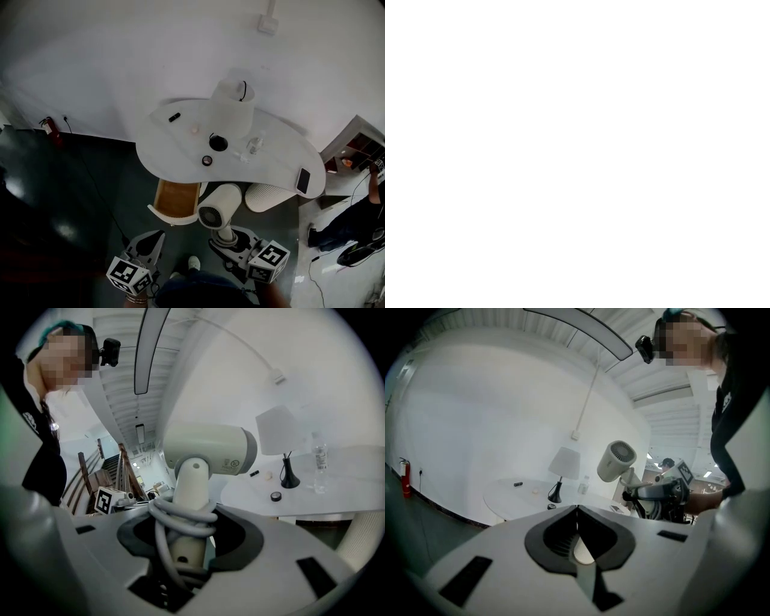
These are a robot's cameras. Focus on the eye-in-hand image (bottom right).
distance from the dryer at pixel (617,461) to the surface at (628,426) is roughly 1685 mm
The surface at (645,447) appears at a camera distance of 1876 mm.
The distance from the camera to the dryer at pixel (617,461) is 189 mm.
